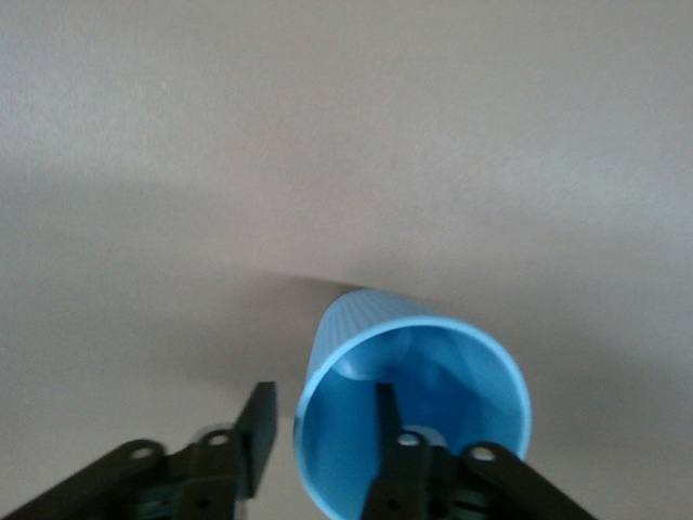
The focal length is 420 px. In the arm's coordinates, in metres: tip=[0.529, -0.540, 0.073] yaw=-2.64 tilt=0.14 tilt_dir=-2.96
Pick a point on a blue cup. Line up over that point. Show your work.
Blue cup: at (460, 389)
Going straight down, the gripper lands at: (322, 413)
Gap right in the picture ≈ 0.059 m
Gap up in the picture ≈ 0.006 m
Picture right, in the arm's axes = (cos(yaw), sin(yaw)) = (cos(-2.64), sin(-2.64)) = (-0.877, -0.481)
Picture up, in the arm's axes = (-sin(yaw), cos(yaw)) = (0.481, -0.877)
Move = gap right × picture right + gap up × picture up = 0.059 × (-0.877, -0.481) + 0.006 × (0.481, -0.877) = (-0.049, -0.034) m
Goal = tip + move = (0.529, -0.540) + (-0.049, -0.034) = (0.480, -0.574) m
Distance to move = √((-0.049)² + (-0.034)²) = 0.060 m
Lined up before the move (within 0.02 m)? 0.060 ≥ 0.02, so no
